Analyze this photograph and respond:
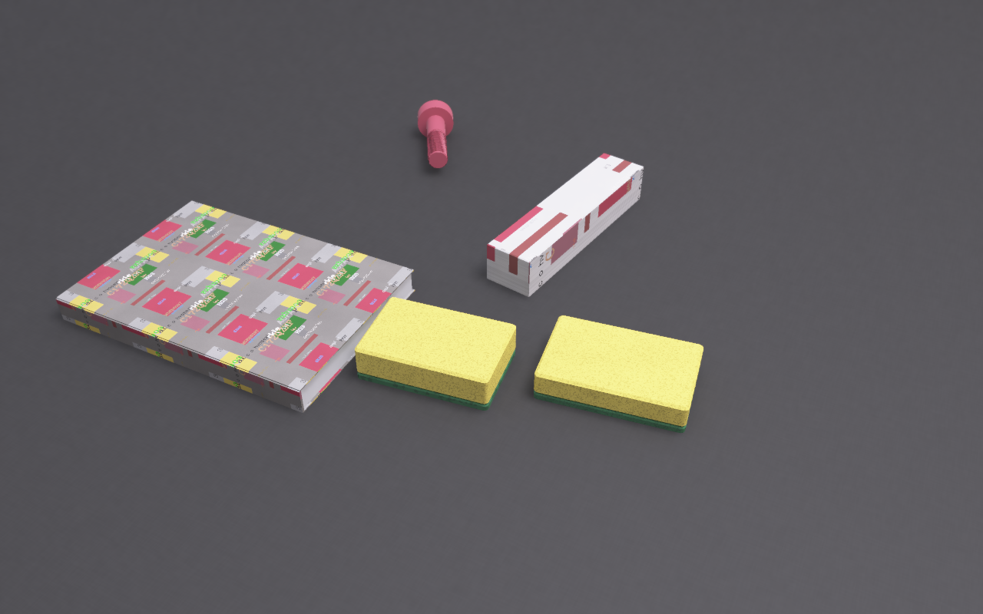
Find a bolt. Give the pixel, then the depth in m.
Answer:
(435, 130), 0.942 m

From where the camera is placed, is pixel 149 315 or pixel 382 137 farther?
pixel 382 137

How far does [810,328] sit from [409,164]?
0.431 metres

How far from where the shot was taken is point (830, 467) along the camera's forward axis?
2.061ft

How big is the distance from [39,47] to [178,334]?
0.675 m

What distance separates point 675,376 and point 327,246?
0.321 meters

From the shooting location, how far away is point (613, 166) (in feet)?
2.848

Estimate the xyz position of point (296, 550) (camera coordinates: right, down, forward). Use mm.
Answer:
(-123, 153, 572)

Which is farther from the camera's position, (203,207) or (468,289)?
(203,207)

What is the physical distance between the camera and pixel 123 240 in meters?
0.834

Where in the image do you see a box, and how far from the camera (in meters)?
[563, 224], 0.792 meters

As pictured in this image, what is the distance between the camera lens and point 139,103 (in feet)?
3.436

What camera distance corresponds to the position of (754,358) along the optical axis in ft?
2.344

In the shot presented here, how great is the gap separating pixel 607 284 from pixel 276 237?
292mm

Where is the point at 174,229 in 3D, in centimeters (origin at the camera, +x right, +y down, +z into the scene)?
(-28.1, -6.9, 81.0)

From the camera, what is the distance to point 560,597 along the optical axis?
547 millimetres

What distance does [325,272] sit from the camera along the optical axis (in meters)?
0.761

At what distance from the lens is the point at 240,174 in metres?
0.926

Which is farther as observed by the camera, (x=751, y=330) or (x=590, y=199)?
(x=590, y=199)
